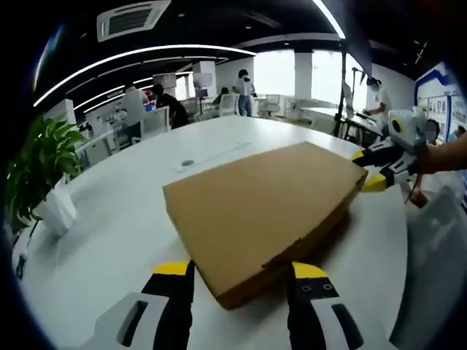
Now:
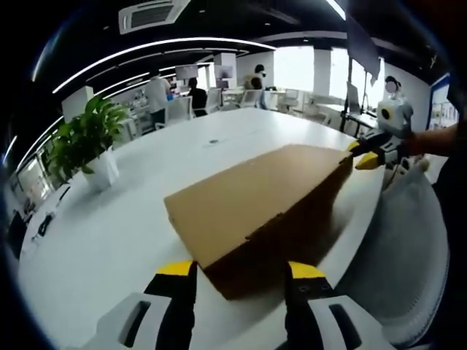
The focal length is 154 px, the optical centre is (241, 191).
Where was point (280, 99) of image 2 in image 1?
[261, 105]
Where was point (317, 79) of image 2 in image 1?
[299, 83]
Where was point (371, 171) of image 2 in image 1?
[390, 189]
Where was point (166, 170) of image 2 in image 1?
[123, 213]
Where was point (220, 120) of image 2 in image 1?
[201, 130]
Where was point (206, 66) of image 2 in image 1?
[186, 76]
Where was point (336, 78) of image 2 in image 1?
[318, 81]
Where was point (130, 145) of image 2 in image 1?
[96, 168]
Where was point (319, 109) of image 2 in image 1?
[303, 113]
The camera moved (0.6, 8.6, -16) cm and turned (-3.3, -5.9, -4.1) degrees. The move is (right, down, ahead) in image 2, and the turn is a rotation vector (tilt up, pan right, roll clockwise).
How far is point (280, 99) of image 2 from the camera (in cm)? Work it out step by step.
Same point in image 1: (261, 105)
Lens distortion: too large to triangulate
Depth ~ 389.3 cm
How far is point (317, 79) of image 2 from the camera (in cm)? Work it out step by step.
Same point in image 1: (299, 83)
Lens distortion: too large to triangulate
Depth ~ 329.5 cm
